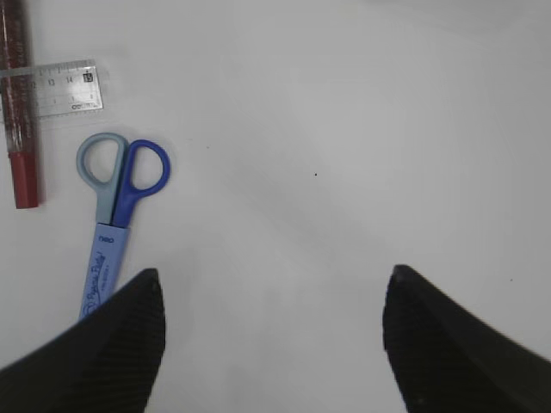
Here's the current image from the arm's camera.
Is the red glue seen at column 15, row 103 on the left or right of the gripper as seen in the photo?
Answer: left
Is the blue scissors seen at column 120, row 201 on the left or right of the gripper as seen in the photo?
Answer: left
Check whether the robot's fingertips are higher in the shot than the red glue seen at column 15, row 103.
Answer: no
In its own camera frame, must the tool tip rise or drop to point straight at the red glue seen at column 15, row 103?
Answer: up
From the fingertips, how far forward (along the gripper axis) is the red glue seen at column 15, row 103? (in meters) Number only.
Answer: 0.144
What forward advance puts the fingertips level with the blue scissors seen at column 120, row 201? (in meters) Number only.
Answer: 0.134
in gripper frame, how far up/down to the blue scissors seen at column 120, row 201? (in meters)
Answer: down 0.039
